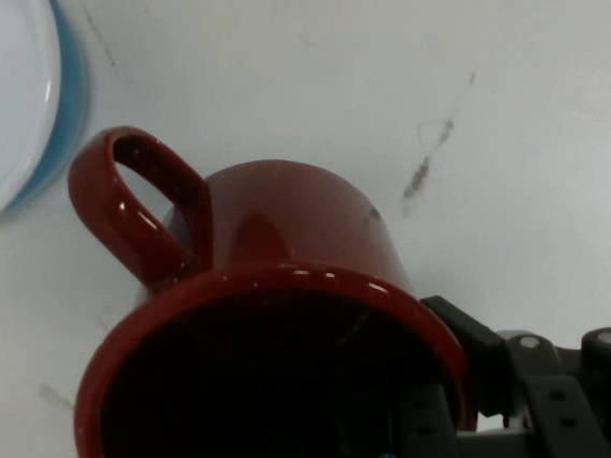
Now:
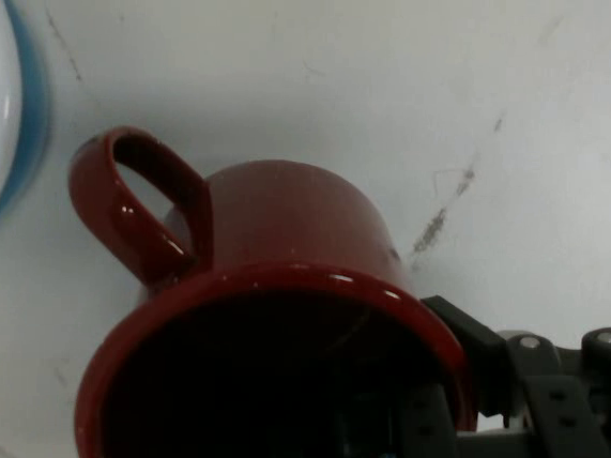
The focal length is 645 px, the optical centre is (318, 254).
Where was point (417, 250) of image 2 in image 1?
[407, 196]
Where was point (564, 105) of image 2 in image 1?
[530, 57]
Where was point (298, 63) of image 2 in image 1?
[294, 38]
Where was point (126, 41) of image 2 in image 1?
[150, 30]
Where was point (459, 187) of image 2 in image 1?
[441, 137]
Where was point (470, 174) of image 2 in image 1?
[450, 125]
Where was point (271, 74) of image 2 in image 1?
[272, 49]
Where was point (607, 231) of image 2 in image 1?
[577, 168]
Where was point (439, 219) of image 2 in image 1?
[424, 167]
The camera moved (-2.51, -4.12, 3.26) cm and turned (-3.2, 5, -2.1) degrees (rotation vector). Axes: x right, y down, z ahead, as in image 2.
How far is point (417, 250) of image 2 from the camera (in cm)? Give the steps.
In image 1: (407, 196)
Lens distortion: small
With the camera's turn undone = (407, 196) rotated by (3.2, -5, 2.1) degrees = (353, 162)
Shift in y = 162 - 250 = -88 px
Pixels from centre = 162 - 254 = -92 px
Depth = (focal length * move down - pixels from centre * move ahead) / shift = (645 * (-4.12) - (-92) * 3.26) / (-88) = (-2657.4 - (-299.92)) / (-88) = -2357.48 / (-88) = 26.8 cm
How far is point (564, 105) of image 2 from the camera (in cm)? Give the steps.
In image 1: (530, 57)
Lens distortion: small
With the camera's turn undone = (530, 57) rotated by (3.2, -5, 2.1) degrees = (480, 29)
Shift in x = 480 - 564 = -84 px
Pixels from centre = 480 - 318 = 162 px
Depth = (focal length * move right - pixels from centre * move ahead) / shift = (645 * (-2.51) - 162 * 3.26) / (-84) = (-1618.95 - 528.12) / (-84) = -2147.07 / (-84) = 25.6 cm
